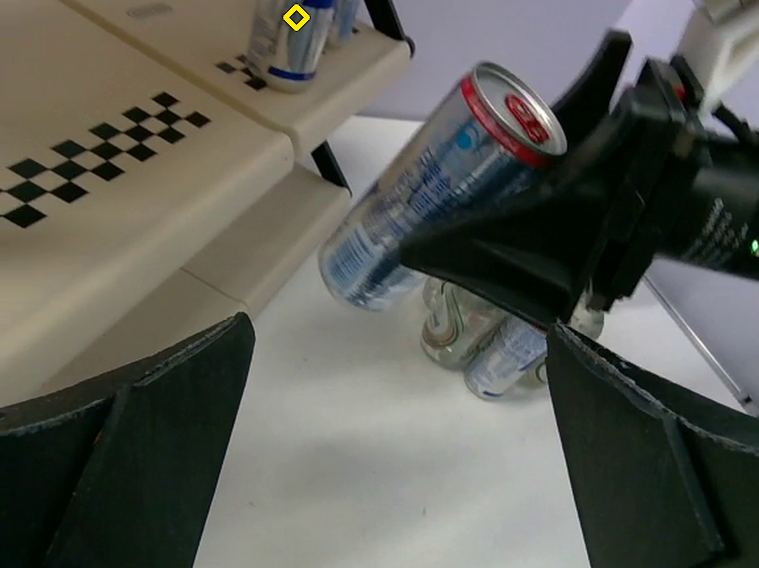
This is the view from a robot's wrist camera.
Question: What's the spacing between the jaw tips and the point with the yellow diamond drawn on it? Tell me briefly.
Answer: It's 28.2 cm.

